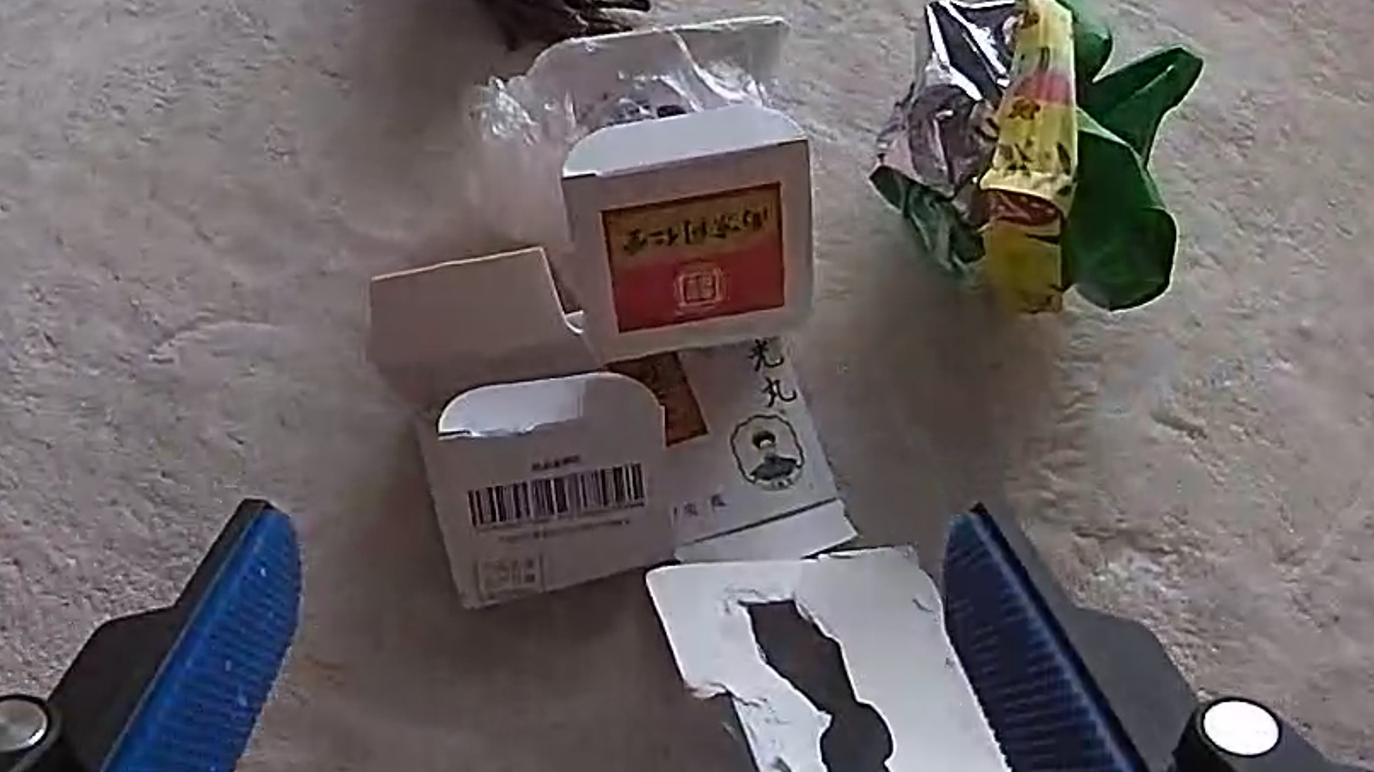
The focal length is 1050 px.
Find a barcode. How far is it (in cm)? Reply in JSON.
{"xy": [614, 486], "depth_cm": 21.5}
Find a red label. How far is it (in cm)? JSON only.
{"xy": [689, 254], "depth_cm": 20.2}
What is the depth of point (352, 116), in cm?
30.0
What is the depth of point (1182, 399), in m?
0.259
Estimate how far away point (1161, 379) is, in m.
0.262
